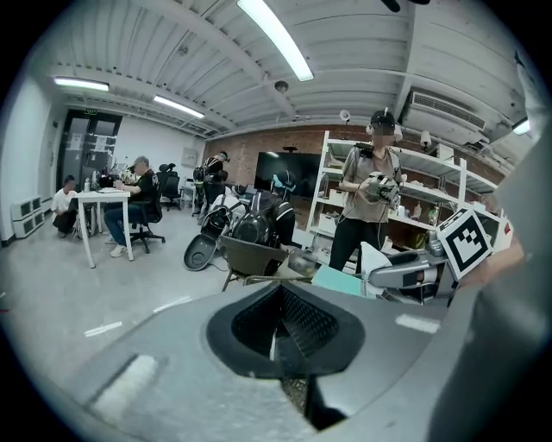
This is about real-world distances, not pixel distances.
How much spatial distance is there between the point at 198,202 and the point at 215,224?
2136 millimetres

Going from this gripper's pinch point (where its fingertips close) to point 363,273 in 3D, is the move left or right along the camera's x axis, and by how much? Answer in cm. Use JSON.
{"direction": "right", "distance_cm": 13.6}

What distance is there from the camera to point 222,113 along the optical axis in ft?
9.18

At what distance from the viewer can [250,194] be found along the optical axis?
2.68 meters

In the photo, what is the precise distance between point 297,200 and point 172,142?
4449 millimetres

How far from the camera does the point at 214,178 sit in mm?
1886

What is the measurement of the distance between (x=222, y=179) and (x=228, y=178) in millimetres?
1743

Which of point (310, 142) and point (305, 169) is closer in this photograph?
point (305, 169)

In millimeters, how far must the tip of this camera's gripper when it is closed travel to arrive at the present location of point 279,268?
1718

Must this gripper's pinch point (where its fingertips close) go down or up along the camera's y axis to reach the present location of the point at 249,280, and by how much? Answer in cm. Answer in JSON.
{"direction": "down", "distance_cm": 17.6}

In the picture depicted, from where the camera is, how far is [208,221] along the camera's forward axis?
61.86 inches

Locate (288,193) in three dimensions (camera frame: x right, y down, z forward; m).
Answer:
(0.086, -0.202, 1.069)

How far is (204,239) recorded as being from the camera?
152.7cm

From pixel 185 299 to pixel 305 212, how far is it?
226.2cm

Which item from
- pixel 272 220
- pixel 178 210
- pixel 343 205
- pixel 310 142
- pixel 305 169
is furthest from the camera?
pixel 178 210

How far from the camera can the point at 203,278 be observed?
1224 mm

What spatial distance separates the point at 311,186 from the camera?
2.01m

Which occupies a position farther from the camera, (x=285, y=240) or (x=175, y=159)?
(x=175, y=159)

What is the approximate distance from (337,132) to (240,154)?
2.48 metres

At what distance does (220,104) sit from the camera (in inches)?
93.49

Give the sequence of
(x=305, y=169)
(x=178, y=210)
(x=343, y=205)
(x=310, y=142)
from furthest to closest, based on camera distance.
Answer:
(x=178, y=210) → (x=310, y=142) → (x=305, y=169) → (x=343, y=205)

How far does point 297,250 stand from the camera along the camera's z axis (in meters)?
1.91

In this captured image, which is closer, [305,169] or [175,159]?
[305,169]

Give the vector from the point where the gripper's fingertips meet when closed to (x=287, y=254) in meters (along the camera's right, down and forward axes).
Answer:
(0.060, 0.205, 0.800)

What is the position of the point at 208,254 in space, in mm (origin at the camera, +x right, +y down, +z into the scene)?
(-857, 445, 1462)

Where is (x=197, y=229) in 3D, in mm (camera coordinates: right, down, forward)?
(-1675, 233, 2475)

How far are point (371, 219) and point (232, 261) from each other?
1.04m
